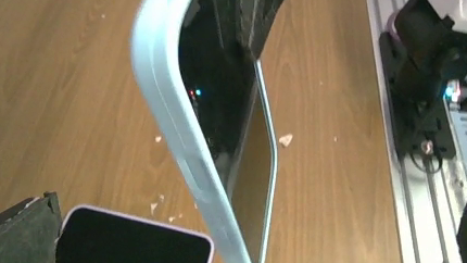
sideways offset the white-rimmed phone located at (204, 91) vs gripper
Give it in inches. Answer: 0.6 left
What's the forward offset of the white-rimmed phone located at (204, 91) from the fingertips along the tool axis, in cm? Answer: 4.1
